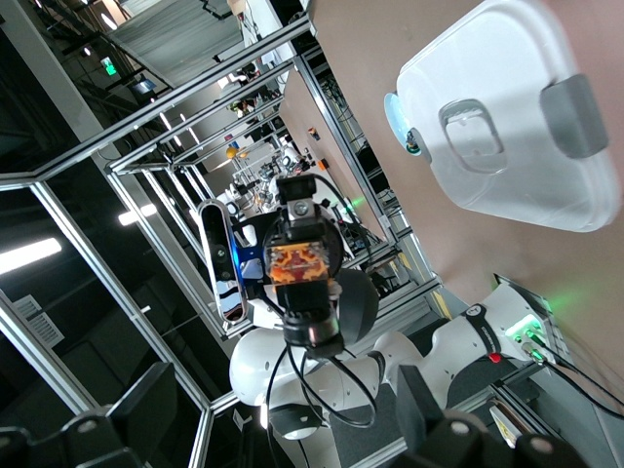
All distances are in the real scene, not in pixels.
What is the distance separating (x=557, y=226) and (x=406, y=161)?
871 mm

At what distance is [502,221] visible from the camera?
0.829 m

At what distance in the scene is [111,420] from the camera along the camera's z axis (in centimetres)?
11.1

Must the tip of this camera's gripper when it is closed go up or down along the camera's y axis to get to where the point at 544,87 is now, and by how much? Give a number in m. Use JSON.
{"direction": "up", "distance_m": 0.181}

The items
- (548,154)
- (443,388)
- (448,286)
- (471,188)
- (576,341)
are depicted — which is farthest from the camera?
(448,286)

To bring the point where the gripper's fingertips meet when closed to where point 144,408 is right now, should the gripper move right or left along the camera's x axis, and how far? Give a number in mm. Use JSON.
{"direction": "left", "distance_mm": 44}

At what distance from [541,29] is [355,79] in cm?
104.3

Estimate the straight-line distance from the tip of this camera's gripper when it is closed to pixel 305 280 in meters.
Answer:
0.161

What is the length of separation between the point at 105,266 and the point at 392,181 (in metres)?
1.167

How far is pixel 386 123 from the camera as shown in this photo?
1208 millimetres

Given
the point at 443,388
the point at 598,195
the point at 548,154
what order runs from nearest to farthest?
the point at 598,195
the point at 548,154
the point at 443,388

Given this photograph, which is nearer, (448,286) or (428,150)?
(428,150)

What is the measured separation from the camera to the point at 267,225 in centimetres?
37.1

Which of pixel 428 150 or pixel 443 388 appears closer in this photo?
pixel 428 150

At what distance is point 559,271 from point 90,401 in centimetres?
117.2

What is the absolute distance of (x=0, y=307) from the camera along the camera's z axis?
35.68 inches

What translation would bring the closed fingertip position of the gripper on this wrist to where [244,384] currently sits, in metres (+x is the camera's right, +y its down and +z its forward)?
(-0.115, 0.207, 0.510)

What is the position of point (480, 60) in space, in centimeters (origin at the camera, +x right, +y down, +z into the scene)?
(16.0, -16.9, 36.3)

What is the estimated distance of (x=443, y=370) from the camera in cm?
89.4

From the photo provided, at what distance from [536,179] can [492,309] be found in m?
0.622

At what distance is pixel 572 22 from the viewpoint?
285mm

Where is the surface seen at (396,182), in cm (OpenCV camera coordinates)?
(31.7, -20.5, 146.3)

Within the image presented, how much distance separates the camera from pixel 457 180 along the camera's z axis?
554 mm

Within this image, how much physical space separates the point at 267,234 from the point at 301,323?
9.2 centimetres

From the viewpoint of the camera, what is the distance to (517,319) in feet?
2.896

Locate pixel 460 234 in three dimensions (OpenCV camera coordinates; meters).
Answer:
(0.431, -0.003, 1.112)
